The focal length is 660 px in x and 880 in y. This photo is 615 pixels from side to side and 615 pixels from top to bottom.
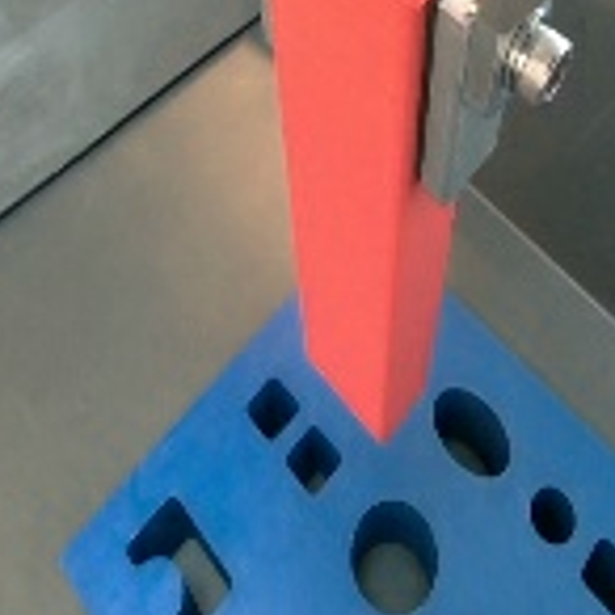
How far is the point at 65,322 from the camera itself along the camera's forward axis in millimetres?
461

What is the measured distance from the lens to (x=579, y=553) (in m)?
0.33

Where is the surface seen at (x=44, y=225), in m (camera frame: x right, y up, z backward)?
(-0.197, 0.047, -0.498)

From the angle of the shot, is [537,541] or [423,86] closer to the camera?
[423,86]

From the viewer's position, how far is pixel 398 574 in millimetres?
374

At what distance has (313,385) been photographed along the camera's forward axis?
0.37m

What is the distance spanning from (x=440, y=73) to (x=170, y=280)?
37.5cm

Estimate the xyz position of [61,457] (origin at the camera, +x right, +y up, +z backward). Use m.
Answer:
(-0.152, -0.069, -0.421)

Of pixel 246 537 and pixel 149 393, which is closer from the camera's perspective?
pixel 246 537

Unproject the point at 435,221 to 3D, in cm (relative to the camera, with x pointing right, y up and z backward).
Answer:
(3.2, 1.6, -15.9)

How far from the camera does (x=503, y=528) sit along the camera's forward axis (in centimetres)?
33.4

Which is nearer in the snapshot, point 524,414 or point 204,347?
point 524,414

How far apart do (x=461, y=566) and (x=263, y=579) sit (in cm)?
9.7

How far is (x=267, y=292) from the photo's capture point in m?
0.46

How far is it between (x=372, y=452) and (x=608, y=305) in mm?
194

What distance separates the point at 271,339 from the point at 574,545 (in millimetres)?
181

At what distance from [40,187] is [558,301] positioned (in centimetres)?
39.1

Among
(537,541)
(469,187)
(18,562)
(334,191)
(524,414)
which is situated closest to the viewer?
(334,191)

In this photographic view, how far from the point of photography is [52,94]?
51.2 centimetres

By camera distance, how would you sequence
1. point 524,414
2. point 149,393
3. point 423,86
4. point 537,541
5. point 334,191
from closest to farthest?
point 423,86 < point 334,191 < point 537,541 < point 524,414 < point 149,393

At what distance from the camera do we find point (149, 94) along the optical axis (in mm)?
542

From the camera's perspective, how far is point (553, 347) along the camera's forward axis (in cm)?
42.9

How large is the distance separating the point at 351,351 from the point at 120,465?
0.839 feet
